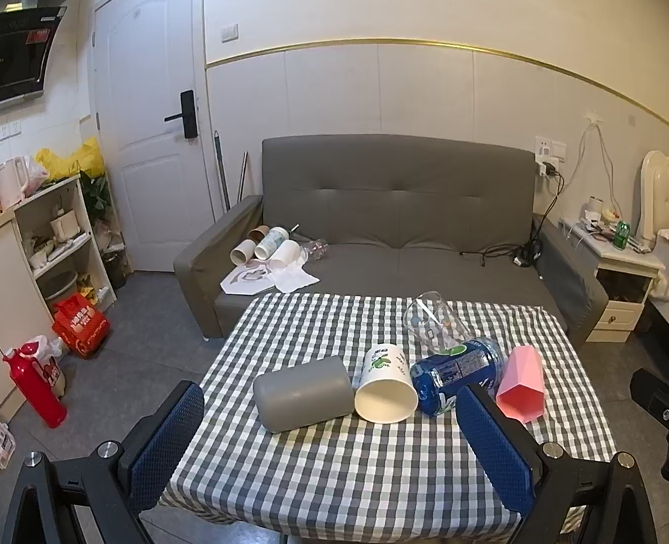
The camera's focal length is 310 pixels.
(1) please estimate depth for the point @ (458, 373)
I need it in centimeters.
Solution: 31.0
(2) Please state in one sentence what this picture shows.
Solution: The picture shows two black gripper arms with blue pads in front of a table holding several cups and similar containers, with a sofa behind it in an indoor room.
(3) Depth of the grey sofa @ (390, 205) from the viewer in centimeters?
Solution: 119.4
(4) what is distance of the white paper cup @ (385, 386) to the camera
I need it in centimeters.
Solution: 31.0
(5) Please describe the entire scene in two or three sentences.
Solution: A table with a checked cloth stands in the middle of a room, with several cup-like objects lying on it and a pair of robotic grippers in the foreground. Behind it is a sofa with more cups and some papers at one end, flanked by a small cabinet on the right and a door and shelves on the left. Several bags and a red bottle-shaped object are on the floor at the left.
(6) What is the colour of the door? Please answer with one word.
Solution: White
